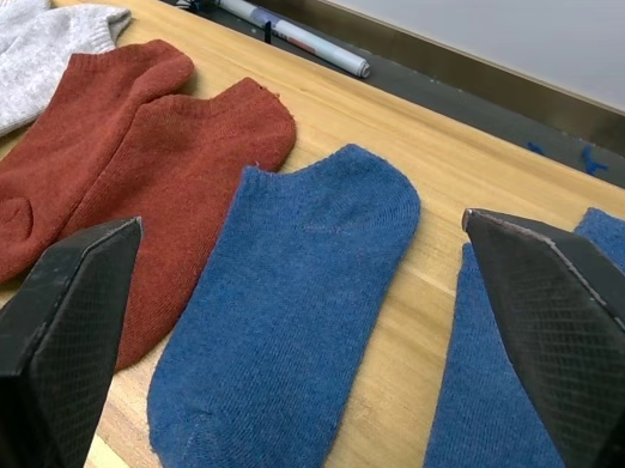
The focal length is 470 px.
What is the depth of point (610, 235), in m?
0.212
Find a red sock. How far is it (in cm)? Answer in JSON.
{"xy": [13, 216], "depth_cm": 25.0}
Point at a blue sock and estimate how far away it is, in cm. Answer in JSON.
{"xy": [260, 359], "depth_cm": 19.7}
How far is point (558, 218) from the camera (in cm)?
22.7
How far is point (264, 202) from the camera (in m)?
0.243
